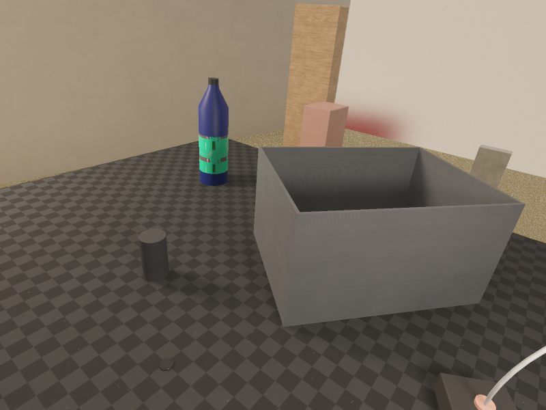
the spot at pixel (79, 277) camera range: 65.0 cm
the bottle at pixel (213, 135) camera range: 98.9 cm
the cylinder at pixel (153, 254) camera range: 62.8 cm
